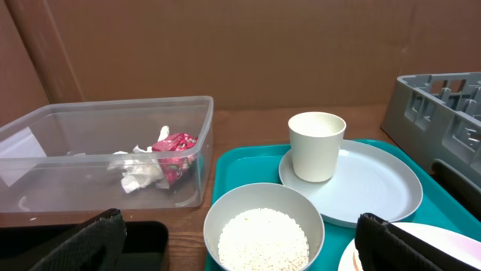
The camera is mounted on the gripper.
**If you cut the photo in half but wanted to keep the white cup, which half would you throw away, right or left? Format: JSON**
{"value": "left"}

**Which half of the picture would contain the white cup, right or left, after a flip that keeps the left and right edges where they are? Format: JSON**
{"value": "right"}

